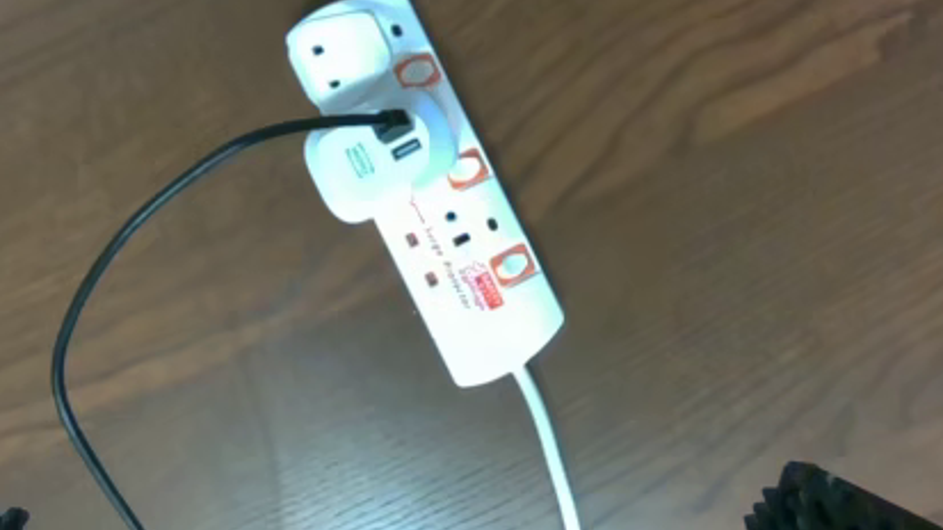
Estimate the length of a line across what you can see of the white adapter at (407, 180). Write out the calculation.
Real size ~ 20.4 cm
Edge pixels: (322, 10), (505, 376)
Size in the image = sqrt((505 - 322)**2 + (376 - 10)**2) = 409 px
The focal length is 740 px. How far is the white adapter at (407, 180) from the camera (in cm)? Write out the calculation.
Depth = focal length * real size / size in the image = 740 * 20.4 / 409 = 36.9 cm
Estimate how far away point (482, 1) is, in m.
0.389
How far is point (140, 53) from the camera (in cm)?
40.8
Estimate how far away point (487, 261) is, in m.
0.372
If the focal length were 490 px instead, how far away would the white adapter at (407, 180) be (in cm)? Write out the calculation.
Depth = focal length * real size / size in the image = 490 * 20.4 / 409 = 24.4 cm
